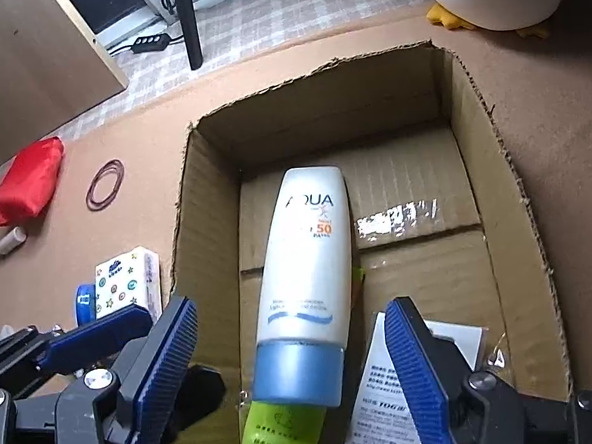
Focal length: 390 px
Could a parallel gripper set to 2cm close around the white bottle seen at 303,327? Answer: no
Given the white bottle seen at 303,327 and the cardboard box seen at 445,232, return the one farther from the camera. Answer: That's the cardboard box.
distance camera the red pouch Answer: Around 36cm.
